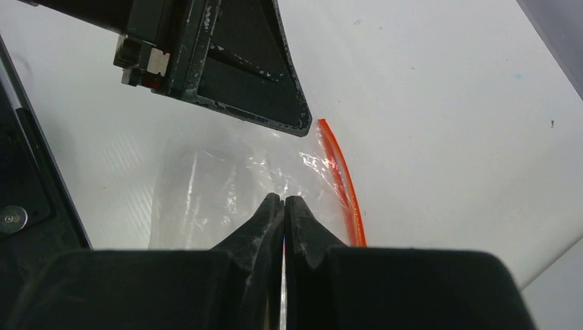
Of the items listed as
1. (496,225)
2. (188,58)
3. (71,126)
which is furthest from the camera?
(496,225)

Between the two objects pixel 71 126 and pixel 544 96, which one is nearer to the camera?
pixel 71 126

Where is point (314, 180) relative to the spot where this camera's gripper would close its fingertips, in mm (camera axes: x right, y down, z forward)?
(35, 3, 226)

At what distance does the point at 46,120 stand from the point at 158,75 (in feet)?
1.091

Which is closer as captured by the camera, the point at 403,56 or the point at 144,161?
the point at 144,161

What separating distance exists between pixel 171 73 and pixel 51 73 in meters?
0.356

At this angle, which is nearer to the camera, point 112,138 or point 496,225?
point 112,138

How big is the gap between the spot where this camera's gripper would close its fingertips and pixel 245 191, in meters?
0.219

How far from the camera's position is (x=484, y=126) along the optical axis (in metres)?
0.419

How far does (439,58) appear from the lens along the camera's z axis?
430 millimetres

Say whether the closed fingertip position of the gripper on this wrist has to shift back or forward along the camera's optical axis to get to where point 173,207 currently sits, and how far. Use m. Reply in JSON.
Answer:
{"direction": "forward", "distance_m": 0.199}

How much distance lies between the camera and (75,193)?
339 millimetres

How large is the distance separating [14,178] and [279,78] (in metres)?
0.355

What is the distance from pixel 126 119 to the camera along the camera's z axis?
1.186 ft

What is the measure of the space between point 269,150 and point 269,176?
0.033 m

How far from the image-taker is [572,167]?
0.423m

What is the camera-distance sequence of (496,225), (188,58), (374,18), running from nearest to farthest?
(188,58) < (496,225) < (374,18)

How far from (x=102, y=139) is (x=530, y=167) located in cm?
57.0

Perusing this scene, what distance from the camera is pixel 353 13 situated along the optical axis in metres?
0.426

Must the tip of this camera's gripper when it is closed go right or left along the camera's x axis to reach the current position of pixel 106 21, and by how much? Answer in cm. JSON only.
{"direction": "left", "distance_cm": 7.4}

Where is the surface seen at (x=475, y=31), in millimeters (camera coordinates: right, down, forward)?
(284, -202, 447)

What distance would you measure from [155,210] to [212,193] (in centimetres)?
6.8

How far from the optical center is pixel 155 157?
35.7 cm

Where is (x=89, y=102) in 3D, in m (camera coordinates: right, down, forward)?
(-0.245, -0.075, 0.360)

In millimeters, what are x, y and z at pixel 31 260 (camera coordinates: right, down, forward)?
(-278, 105, 317)

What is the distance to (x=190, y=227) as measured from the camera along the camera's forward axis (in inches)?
13.66

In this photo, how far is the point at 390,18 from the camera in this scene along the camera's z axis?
1.418 feet
